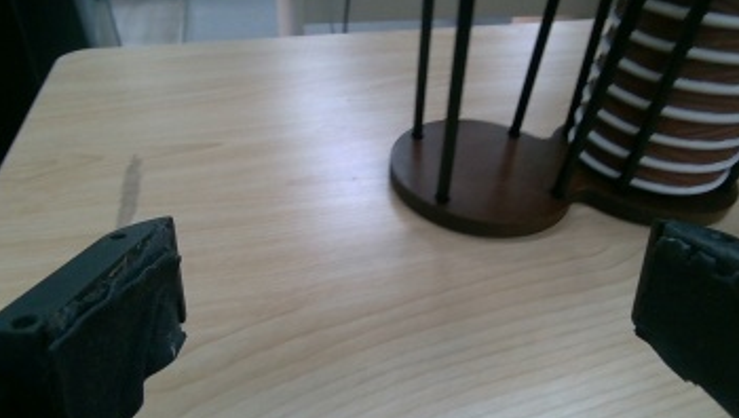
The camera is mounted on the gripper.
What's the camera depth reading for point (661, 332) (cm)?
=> 8.5 cm
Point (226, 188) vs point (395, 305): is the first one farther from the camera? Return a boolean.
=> True
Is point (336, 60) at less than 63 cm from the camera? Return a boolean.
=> True
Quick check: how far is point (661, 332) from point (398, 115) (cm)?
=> 27.7 cm
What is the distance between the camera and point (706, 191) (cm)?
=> 24.8 cm
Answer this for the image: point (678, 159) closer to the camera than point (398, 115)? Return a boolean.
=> True
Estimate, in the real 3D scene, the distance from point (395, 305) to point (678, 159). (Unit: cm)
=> 16.4 cm
